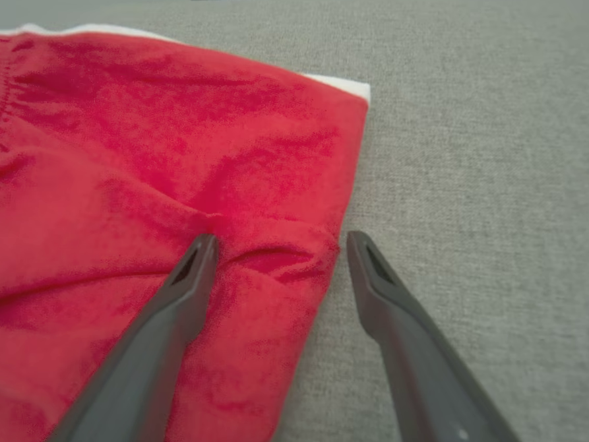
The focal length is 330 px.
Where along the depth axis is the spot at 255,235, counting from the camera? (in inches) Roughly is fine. around 4 inches
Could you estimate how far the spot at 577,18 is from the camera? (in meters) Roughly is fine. around 0.20 meters
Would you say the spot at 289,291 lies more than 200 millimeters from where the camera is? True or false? false
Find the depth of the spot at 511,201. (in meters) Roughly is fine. around 0.13 meters
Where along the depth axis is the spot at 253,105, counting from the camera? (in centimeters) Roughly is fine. around 13 centimeters
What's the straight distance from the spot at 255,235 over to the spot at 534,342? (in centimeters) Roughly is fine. around 9 centimeters
